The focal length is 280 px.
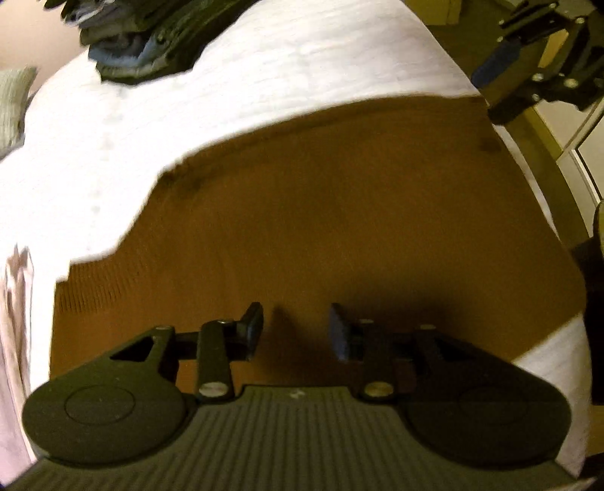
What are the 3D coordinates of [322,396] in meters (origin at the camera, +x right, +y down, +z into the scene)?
(0.005, 0.035, 0.061)

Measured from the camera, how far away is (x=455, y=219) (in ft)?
0.55

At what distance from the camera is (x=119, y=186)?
0.800 ft

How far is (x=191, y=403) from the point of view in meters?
0.06

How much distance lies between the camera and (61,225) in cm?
25.0

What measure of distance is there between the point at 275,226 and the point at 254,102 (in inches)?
5.57

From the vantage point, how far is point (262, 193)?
200 mm

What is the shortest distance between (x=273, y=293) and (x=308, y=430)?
5.15 inches

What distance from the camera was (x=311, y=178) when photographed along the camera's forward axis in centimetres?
19.4

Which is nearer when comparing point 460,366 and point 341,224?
point 460,366

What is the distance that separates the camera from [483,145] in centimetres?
17.9

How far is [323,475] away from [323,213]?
0.534 ft

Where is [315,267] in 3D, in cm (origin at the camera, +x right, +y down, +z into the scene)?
(0.8, 1.0, 18.0)

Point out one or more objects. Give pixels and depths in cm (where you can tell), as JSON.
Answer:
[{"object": "brown garment", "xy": [321, 212], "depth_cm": 18.8}, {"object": "white bedcover", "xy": [188, 113]}]

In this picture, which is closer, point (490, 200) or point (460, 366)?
point (460, 366)

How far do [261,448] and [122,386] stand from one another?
41 millimetres

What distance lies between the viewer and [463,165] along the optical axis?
0.18m

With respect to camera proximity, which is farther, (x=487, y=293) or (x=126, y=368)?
(x=487, y=293)
